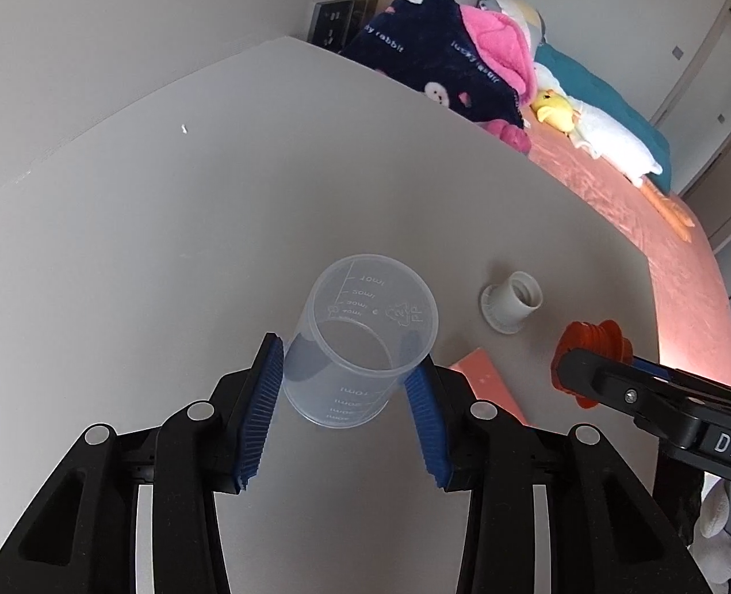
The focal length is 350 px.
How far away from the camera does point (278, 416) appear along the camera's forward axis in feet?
0.457

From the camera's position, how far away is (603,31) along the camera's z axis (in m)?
1.595

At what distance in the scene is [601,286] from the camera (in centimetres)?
25.6

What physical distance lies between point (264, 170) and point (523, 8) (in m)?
1.872

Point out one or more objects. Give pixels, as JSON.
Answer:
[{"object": "translucent plastic measuring cup", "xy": [360, 345]}]

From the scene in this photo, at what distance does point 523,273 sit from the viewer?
188 millimetres

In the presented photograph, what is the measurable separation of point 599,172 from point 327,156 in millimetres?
1324

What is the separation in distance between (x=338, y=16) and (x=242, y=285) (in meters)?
0.415

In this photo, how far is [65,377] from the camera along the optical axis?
0.111 m

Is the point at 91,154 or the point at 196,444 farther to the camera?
the point at 91,154

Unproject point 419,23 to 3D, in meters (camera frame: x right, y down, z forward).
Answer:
(0.079, -0.361, 0.367)

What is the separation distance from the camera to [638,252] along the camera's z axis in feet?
1.038

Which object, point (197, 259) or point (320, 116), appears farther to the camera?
point (320, 116)

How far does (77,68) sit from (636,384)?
0.334m

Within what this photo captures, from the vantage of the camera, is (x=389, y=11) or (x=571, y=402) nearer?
(x=571, y=402)

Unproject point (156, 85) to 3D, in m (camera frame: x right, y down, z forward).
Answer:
(-0.165, -0.165, 0.209)

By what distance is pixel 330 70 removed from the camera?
0.292 metres

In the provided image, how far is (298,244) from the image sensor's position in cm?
18.3
